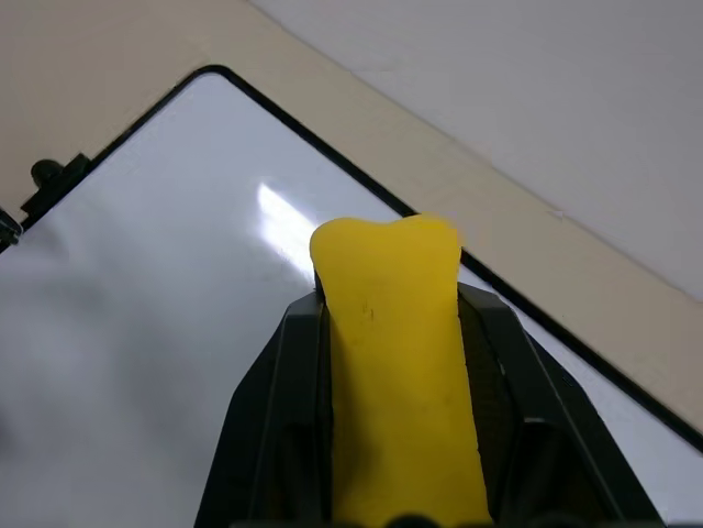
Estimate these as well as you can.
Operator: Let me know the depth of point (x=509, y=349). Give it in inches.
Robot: Depth: 2.9 in.
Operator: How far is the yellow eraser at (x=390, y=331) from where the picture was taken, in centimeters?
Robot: Depth: 8.7 cm.
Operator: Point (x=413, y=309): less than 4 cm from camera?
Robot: No
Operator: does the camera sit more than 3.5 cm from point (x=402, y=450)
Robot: Yes
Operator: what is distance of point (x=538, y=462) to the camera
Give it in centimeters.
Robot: Point (x=538, y=462) sits about 6.3 cm away.
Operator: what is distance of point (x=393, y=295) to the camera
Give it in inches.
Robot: Close to 3.6 in.
